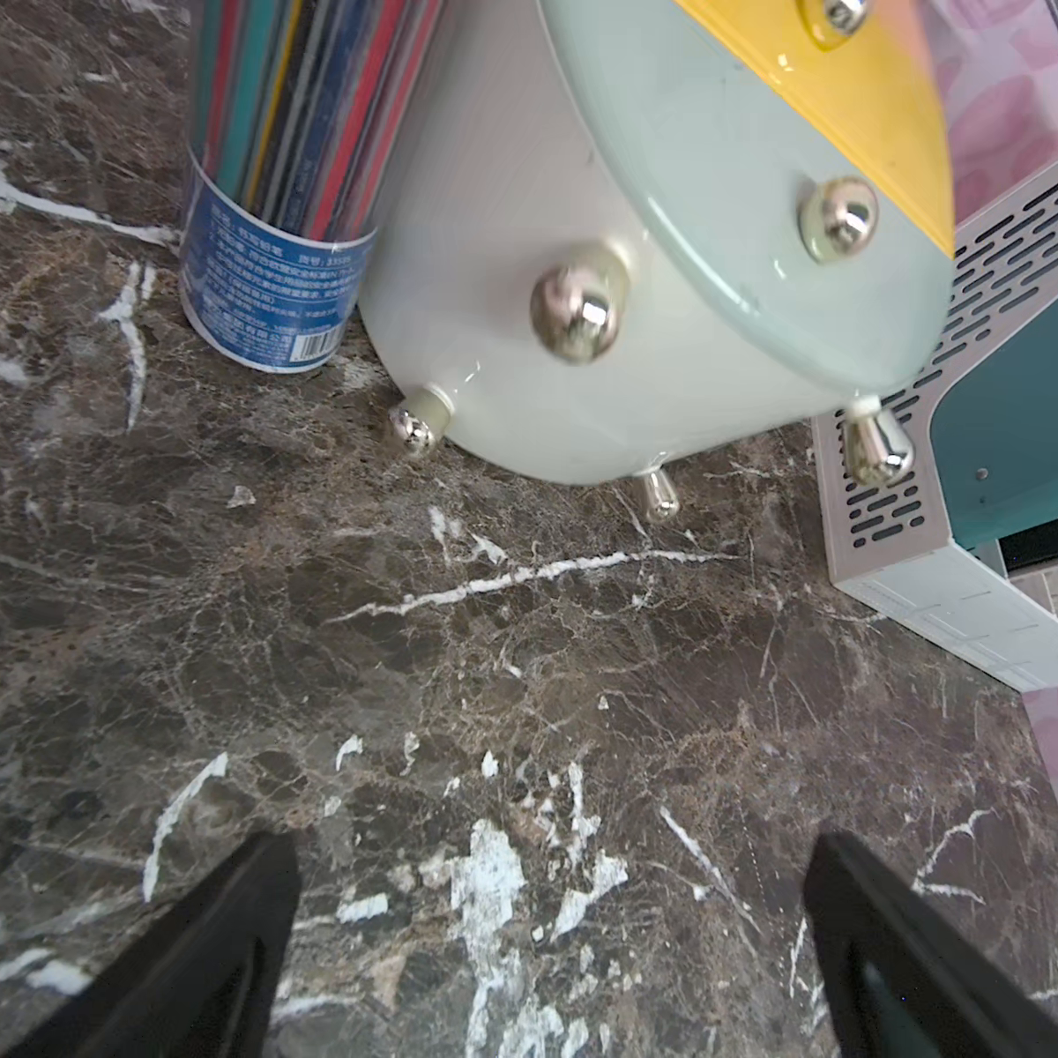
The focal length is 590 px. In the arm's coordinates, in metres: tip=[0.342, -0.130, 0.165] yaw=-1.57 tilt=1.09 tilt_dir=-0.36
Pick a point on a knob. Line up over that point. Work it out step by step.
Knob: at (579, 295)
Going straight down, the gripper lands at: (305, 871)
Offset right in the image ≈ 0.009 m
Offset up in the image ≈ 0.128 m
Image right, in the arm's axes = (cos(yaw), sin(yaw)) = (cos(-1.57), sin(-1.57)) = (0.001, -1.000)
Image up, in the arm's axes = (-sin(yaw), cos(yaw)) = (1.000, 0.001)
Move = offset right × image right + offset up × image up = 0.009 × (0.001, -1.000) + 0.128 × (1.000, 0.001) = (0.128, -0.009) m
Target = tip + move = (0.342, -0.130) + (0.128, -0.009) = (0.470, -0.139) m
Distance to move = √(0.128² + (-0.009)²) = 0.128 m
Already lined up (within 0.02 m)? 0.128 ≥ 0.02, so no
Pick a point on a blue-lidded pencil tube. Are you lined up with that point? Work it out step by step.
Blue-lidded pencil tube: at (302, 82)
Going straight down, the gripper lands at: (305, 871)
Offset right in the image ≈ -0.068 m
Offset up in the image ≈ 0.169 m
Image right, in the arm's axes = (cos(yaw), sin(yaw)) = (cos(-1.57), sin(-1.57)) = (0.001, -1.000)
Image up, in the arm's axes = (-sin(yaw), cos(yaw)) = (1.000, 0.001)
Move = offset right × image right + offset up × image up = -0.068 × (0.001, -1.000) + 0.169 × (1.000, 0.001) = (0.169, 0.068) m
Target = tip + move = (0.342, -0.130) + (0.169, 0.068) = (0.511, -0.062) m
Distance to move = √(0.169² + 0.068²) = 0.182 m
Lined up (within 0.02 m)? 0.182 ≥ 0.02, so no
